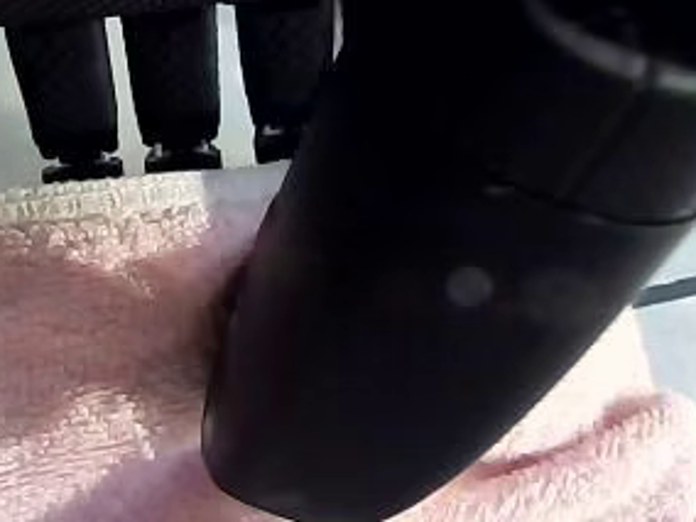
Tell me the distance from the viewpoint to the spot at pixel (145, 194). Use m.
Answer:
I'd say 0.101 meters.
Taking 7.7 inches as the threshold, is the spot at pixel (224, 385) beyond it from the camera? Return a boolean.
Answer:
false
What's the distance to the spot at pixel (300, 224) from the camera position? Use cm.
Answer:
Roughly 7.6 centimeters from the viewpoint.
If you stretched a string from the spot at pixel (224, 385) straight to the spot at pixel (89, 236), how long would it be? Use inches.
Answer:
I'd say 1.1 inches.
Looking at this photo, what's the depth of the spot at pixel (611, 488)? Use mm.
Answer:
I'd estimate 142 millimeters.
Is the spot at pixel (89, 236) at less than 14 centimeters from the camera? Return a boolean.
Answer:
true
